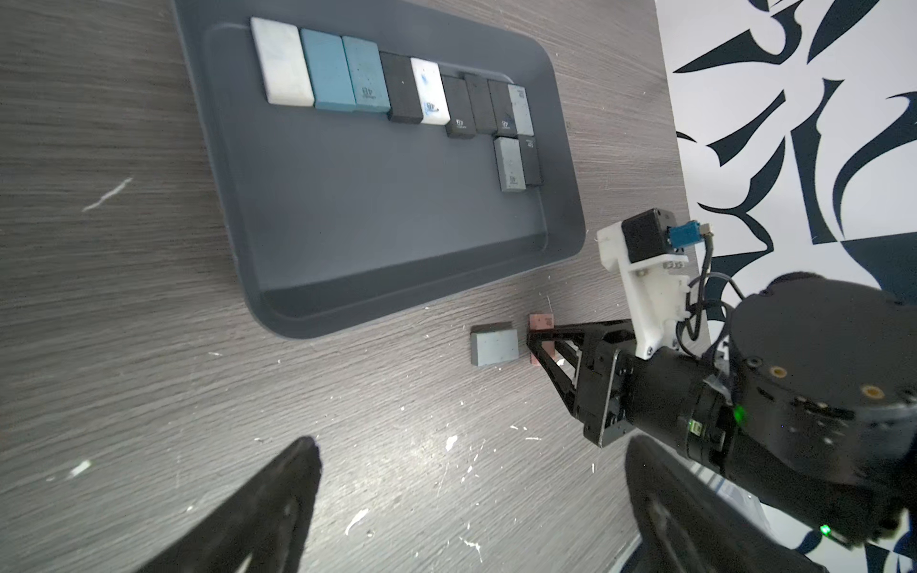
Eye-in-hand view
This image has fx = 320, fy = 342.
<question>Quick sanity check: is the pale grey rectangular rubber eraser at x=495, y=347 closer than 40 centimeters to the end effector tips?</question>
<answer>Yes.</answer>
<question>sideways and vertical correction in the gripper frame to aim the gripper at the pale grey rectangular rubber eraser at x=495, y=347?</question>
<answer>Right: 2.4 centimeters, down: 8.3 centimeters.</answer>
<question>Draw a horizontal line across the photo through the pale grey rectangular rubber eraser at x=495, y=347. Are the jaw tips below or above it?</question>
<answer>Below.</answer>
